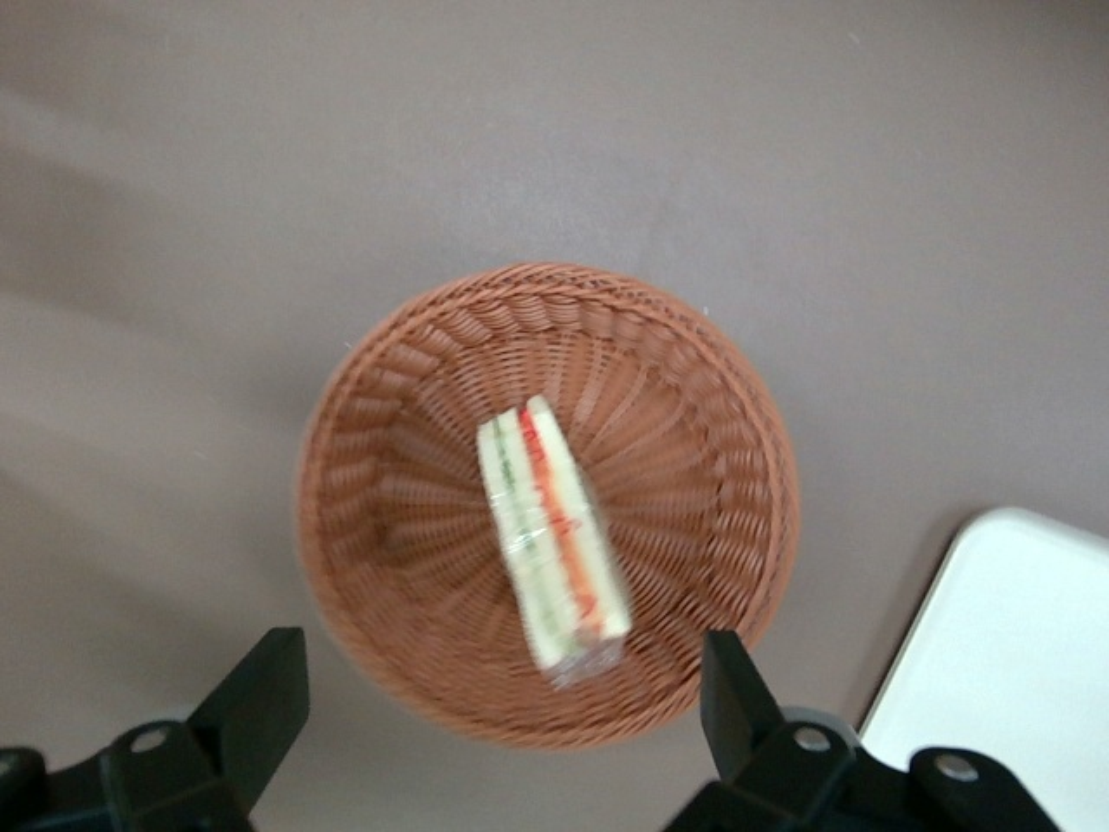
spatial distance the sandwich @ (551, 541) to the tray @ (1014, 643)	34.5 centimeters.
